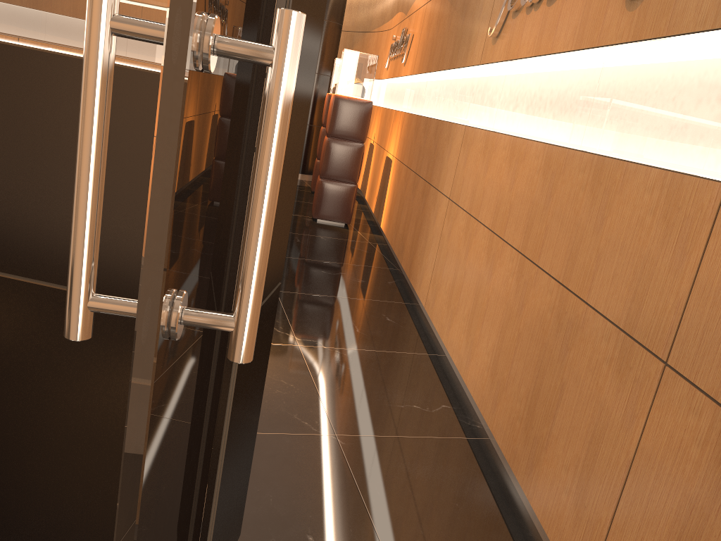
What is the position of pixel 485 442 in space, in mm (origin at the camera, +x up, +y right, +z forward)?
(-843, 612, 3059)

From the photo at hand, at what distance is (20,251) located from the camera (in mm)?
1442

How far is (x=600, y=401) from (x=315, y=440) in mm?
1276

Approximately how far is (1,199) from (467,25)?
402 cm

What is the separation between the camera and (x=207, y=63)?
0.51 metres

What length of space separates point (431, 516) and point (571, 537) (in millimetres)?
538

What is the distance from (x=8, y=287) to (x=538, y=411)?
6.30ft

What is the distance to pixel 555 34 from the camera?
2939 millimetres

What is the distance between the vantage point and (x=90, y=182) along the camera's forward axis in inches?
21.0

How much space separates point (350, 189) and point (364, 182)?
2.46 meters

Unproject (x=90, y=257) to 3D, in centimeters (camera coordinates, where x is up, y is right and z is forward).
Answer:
(1, -24, 55)

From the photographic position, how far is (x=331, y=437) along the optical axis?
112 inches

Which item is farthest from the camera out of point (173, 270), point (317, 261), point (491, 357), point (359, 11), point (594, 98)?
point (359, 11)

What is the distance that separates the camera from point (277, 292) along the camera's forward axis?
179cm

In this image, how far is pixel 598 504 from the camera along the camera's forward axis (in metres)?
1.97

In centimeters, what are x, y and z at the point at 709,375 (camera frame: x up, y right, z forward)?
(-26, 88, 157)

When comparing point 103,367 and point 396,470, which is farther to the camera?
point 396,470

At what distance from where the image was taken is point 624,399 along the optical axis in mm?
1919

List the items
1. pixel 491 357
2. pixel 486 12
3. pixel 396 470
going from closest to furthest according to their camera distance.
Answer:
pixel 396 470 → pixel 491 357 → pixel 486 12

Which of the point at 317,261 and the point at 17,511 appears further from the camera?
the point at 317,261

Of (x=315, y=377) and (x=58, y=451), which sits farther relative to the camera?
(x=315, y=377)

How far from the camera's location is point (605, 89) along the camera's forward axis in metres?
2.38

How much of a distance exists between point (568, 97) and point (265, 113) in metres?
2.45
